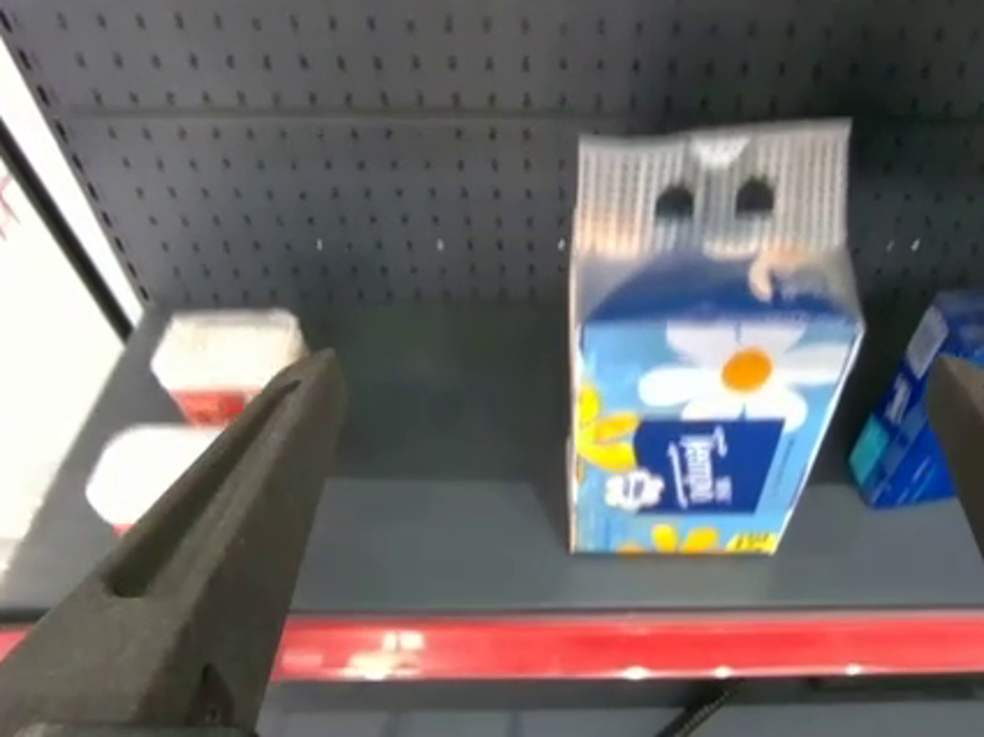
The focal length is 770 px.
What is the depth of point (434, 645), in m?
0.475
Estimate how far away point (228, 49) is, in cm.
50.3
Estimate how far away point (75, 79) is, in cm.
51.7
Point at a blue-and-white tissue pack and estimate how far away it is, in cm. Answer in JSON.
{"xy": [716, 381], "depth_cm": 38.2}
